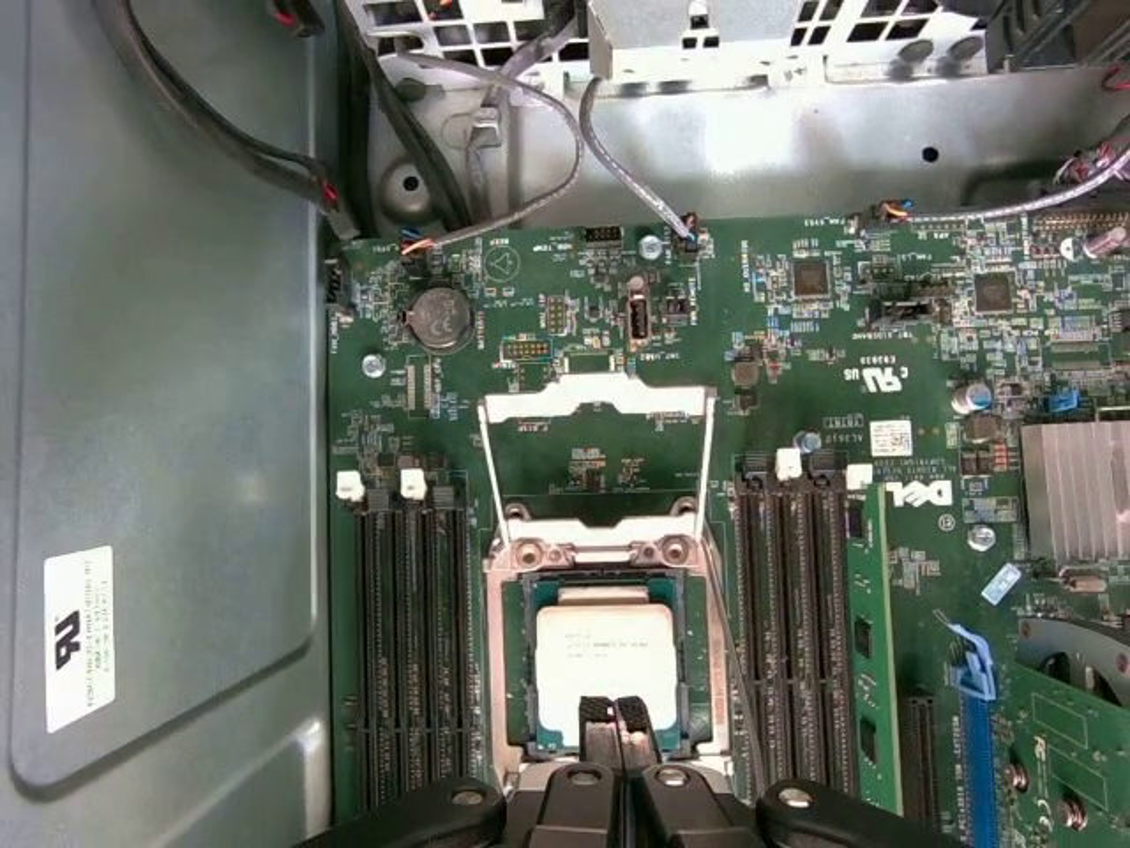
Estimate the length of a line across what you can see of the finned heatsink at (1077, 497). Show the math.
Actual span: about 4.4 cm
Edges: (1075, 423), (1080, 568)
Span in the image = sqrt((1080 - 1075)^2 + (568 - 423)^2) = 145 px
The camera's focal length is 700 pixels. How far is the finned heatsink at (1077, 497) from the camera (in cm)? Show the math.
Depth = focal length * actual span / span in the image = 700 * 4.4 / 145 = 21.2 cm
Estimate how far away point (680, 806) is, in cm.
9.2
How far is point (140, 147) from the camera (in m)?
0.148
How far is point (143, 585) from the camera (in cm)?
14.3
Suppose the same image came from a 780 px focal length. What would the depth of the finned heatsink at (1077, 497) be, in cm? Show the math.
Depth = focal length * actual span / span in the image = 780 * 4.4 / 145 = 23.7 cm
